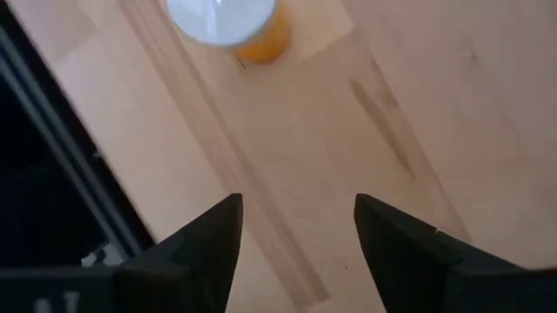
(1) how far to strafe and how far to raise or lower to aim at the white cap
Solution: 1.2 in left, then 2.5 in up.
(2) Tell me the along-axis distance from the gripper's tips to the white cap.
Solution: About 0.7 in.
